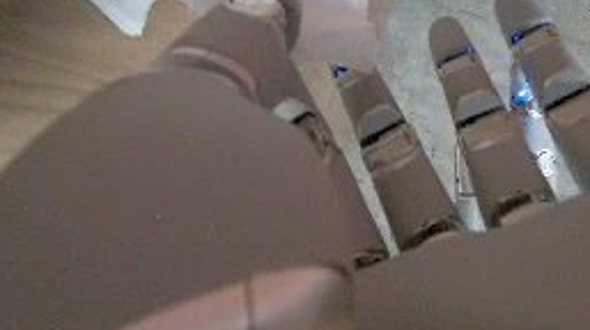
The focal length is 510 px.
Estimate depth: point (12, 10). Report lengths in cm.
16.7 cm.
Work out how far point (14, 69) is from the camera's viewpoint. Report lengths in cm.
17.6 cm.
How far off is point (166, 10) from whoever took this picture? Report lengths in cm.
23.4 cm.
Depth-wise, which is further back, point (5, 246) or point (554, 108)?
Point (554, 108).
Point (166, 10) and point (88, 46): distance? Report lengths in cm.
4.5 cm.
What's the depth to point (49, 106)? Report lengths in cm.
19.4 cm.
From where this photo was taken, how far away is point (88, 46)? Report lengths in cm.
20.1 cm.
Between point (12, 10) and point (5, 246), how far is it? Report lengths in cm.
13.5 cm.
